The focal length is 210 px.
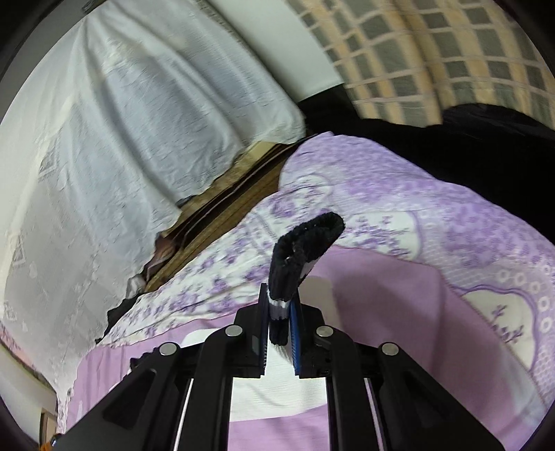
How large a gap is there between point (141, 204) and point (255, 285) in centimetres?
42.2

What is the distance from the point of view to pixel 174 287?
43.3 cm

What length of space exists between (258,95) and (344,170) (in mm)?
390

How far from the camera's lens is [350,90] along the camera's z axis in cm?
32.2

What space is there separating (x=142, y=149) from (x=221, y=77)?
1.011 ft

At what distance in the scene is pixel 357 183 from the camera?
0.32 meters

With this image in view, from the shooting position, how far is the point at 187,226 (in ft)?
1.92

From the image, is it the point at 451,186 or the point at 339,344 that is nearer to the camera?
the point at 339,344

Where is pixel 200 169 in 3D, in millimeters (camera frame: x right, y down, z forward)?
(-210, -175, 522)

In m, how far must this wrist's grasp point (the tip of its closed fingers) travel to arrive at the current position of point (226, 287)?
0.22

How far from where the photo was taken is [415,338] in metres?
0.14

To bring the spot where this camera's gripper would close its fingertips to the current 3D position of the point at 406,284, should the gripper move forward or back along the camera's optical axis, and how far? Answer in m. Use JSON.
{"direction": "forward", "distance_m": 0.047}

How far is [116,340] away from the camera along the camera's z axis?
0.47m

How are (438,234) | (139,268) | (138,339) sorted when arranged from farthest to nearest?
1. (139,268)
2. (138,339)
3. (438,234)

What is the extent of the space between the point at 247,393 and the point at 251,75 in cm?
71.0

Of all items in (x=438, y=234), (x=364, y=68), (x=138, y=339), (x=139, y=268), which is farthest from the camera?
(x=139, y=268)

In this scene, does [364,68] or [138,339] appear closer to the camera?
[364,68]

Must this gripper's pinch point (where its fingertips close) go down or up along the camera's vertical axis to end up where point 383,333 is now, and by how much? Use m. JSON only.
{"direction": "down", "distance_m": 0.050}

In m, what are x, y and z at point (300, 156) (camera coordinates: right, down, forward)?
(0.045, -0.170, 0.439)

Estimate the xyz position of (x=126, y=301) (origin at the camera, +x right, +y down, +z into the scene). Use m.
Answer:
(-0.562, 0.245, 0.612)

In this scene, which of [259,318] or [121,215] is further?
[121,215]

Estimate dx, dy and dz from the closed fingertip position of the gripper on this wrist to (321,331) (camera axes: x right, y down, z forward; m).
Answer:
(0.015, 0.000, -0.054)

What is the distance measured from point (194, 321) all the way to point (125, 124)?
0.54 m

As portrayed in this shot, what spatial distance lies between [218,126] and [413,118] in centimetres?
48.0

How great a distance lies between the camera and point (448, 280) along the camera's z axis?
0.506ft

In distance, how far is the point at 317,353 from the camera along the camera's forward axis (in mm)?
69

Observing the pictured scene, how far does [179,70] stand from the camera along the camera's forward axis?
0.42 meters
